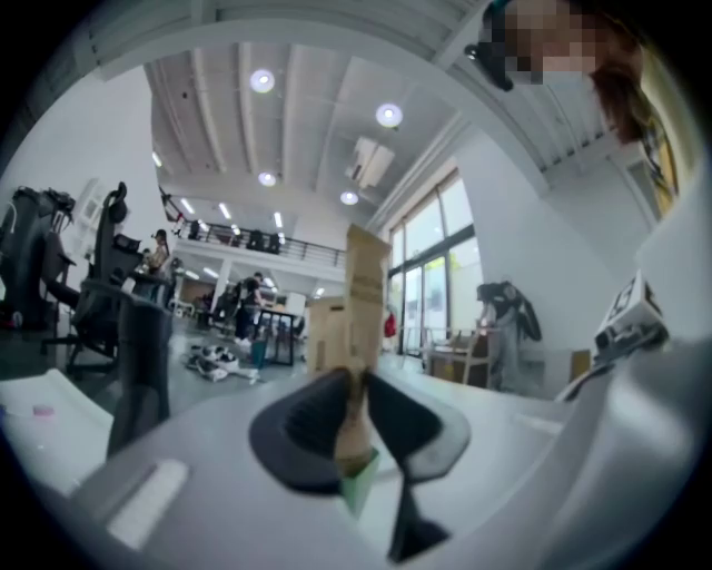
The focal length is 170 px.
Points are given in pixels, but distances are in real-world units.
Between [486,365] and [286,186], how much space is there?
7.899 m

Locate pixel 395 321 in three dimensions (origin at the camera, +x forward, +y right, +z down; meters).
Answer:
(4.276, 0.992, 0.938)

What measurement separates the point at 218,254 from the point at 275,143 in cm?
420.9

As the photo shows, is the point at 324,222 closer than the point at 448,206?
No

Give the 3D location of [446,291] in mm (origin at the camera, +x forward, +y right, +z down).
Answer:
(3232, 1845, 117)

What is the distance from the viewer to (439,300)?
3.413 m

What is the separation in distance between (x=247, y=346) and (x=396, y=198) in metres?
5.439

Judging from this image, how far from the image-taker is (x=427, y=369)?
6.995 feet

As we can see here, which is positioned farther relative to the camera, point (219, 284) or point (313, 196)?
point (313, 196)

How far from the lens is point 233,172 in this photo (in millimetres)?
5111

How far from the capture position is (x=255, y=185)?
17.975 ft

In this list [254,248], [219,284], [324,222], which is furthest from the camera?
[324,222]

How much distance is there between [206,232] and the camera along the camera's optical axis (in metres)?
4.898

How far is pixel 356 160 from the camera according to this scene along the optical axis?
3.926 m

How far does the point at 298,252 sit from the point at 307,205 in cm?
199.8

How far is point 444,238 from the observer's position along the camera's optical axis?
3.433m

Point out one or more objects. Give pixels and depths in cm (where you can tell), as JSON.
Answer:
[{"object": "green cup", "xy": [357, 481]}, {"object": "tall tan toothbrush pack", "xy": [362, 301], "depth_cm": 11.8}]

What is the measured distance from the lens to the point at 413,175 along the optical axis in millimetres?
3847
